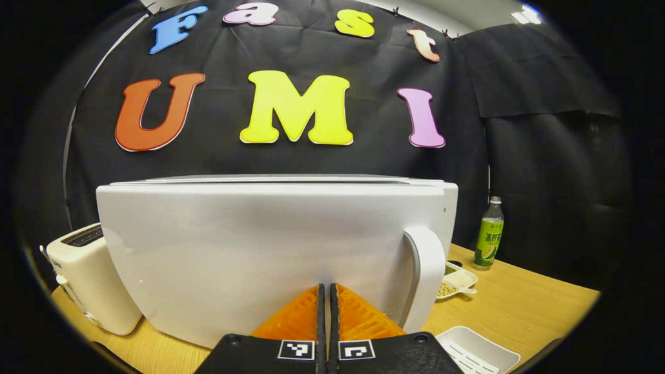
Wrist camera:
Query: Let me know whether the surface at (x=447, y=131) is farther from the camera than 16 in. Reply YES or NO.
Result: YES
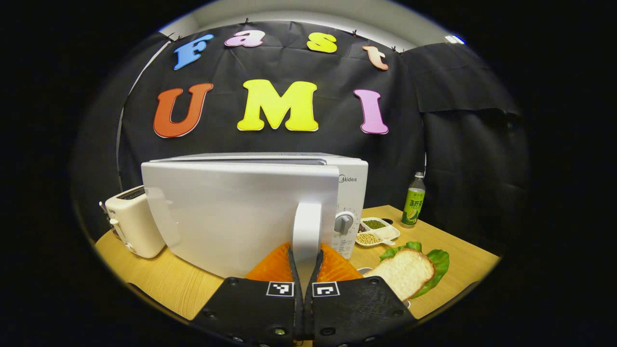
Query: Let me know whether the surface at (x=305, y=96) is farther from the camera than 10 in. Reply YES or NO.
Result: YES
